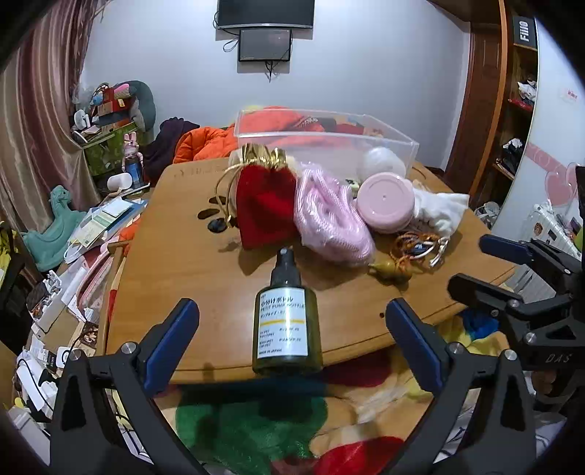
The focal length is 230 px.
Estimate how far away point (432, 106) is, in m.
1.71
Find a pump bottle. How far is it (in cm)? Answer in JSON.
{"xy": [287, 325], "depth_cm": 11.4}
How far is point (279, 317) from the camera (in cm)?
11.8
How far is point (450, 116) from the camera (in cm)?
177.1
